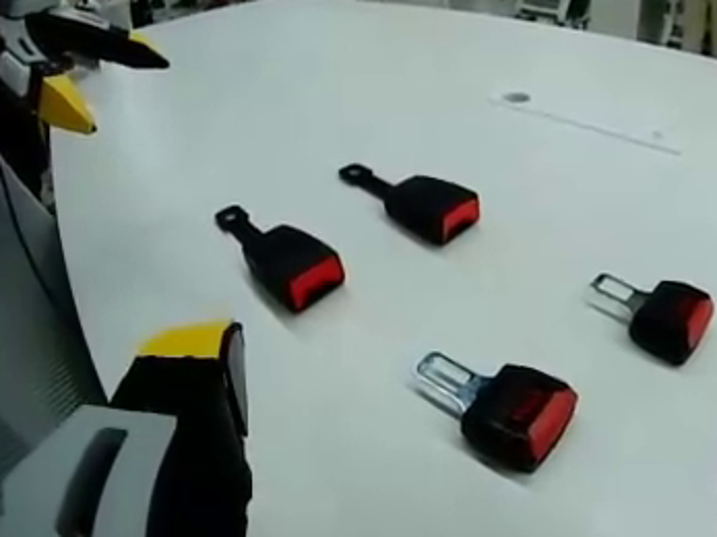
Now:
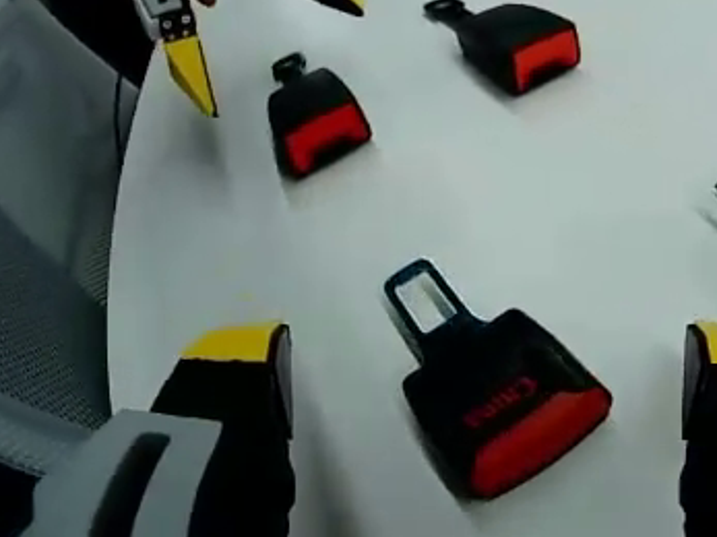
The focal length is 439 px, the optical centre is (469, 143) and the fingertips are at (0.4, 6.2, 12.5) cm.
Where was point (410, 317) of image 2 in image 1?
[438, 386]
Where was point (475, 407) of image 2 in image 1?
[516, 409]
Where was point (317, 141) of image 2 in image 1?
[310, 284]
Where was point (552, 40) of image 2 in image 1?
[465, 205]
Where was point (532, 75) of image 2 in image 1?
[451, 230]
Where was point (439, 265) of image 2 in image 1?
[445, 352]
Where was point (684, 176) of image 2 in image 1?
[567, 283]
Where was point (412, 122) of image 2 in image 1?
[367, 267]
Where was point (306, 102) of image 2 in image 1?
[295, 254]
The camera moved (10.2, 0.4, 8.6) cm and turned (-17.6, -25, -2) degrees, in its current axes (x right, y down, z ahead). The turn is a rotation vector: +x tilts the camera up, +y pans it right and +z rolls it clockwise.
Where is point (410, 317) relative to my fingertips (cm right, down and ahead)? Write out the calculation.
Same point in image 1: (438, 386)
Lens distortion: significant, but it mostly cancels in the depth
Corrected for the turn = (438, 386) rotated by (17.6, 25, 2) degrees = (625, 241)
Parallax in x = 625 - 410 = 215 px
Pixels from centre = 625 - 469 = 156 px
Depth = (focal length · move right - pixels from centre · move ahead) / parallax = (439 · 10.2 - 156 · 8.6) / 215 = (4477.8 - 1341.6) / 215 = 3136.2 / 215 = 14.6 cm
Right of the camera ≈ -2.1 cm
Down from the camera ≈ 6.2 cm
Offset = (right, down, depth) - fingertips = (-2.1, 6.2, 14.6) - (0.4, 6.2, 12.5) = (-2.5, 0.0, 2.1) cm
Is that point where the fingertips would close? no
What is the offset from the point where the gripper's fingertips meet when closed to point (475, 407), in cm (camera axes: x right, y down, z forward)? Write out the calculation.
Same point in image 1: (516, 409)
Lens distortion: significant, but it mostly cancels in the depth
Corrected for the turn = (516, 409) rotated by (17.6, 25, 2) degrees = (705, 276)
Parallax in x = 705 - 475 = 230 px
Pixels from centre = 705 - 469 = 236 px
Depth = (focal length · move right - pixels from centre · move ahead) / parallax = (439 · 10.2 - 236 · 8.6) / 230 = (4477.8 - 2029.6) / 230 = 2448.2 / 230 = 10.6 cm
Right of the camera ≈ 0.2 cm
Down from the camera ≈ 7.3 cm
Offset = (right, down, depth) - fingertips = (0.2, 7.3, 10.6) - (0.4, 6.2, 12.5) = (-0.2, 1.1, -1.9) cm
Is that point where the fingertips would close? maybe
